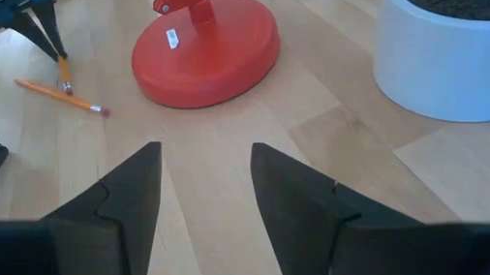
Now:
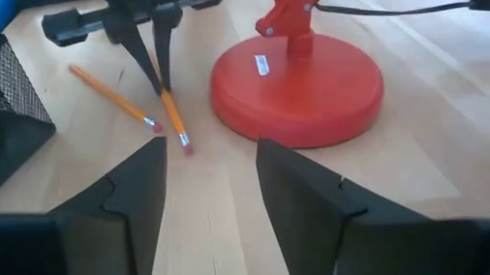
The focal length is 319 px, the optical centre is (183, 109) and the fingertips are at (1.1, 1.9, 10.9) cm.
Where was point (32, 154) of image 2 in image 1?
out of view
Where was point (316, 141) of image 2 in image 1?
[229, 94]
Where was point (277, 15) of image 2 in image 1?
out of view
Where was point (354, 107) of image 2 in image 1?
[254, 54]
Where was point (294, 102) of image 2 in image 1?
[205, 63]
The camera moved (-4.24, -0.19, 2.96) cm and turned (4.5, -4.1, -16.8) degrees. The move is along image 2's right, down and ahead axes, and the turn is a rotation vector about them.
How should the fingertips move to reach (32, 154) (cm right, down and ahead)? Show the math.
Same point in image 1: out of view, so can't triangulate
Depth ~ 27.6 cm
Right of the camera = (x - centre x) * depth / focal length = (32 - 183) * 27.6 / 319 = -13.1 cm
Down from the camera = (y - centre y) * depth / focal length = (154 - 109) * 27.6 / 319 = 3.9 cm
From the fingertips = (right, down, depth) - fingertips = (-13.1, 3.9, 27.6) - (1.1, 1.9, 10.9) = (-14.2, 2.0, 16.7) cm
Would closing now pinch that exact spot? no
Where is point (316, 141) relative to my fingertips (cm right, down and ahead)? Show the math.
Same point in image 1: (229, 94)
Lens distortion: small
Without the rotation = (229, 94) rotated by (-4.5, 4.1, 16.8) degrees = (251, 136)
Shift in x = 251 - 316 = -65 px
Pixels from centre = 251 - 183 = 68 px
Depth = (focal length * move right - pixels from centre * move ahead) / shift = (319 * (-4.24) - 68 * 2.96) / (-65) = (-1352.56 - 201.28) / (-65) = -1553.84 / (-65) = 23.9 cm
Right of the camera = (x - centre x) * depth / focal length = (316 - 183) * 23.9 / 319 = 10.0 cm
Down from the camera = (y - centre y) * depth / focal length = (141 - 109) * 23.9 / 319 = 2.4 cm
From the fingertips = (right, down, depth) - fingertips = (10.0, 2.4, 23.9) - (1.1, 1.9, 10.9) = (8.9, 0.5, 13.0) cm
Would closing now pinch that exact spot? no
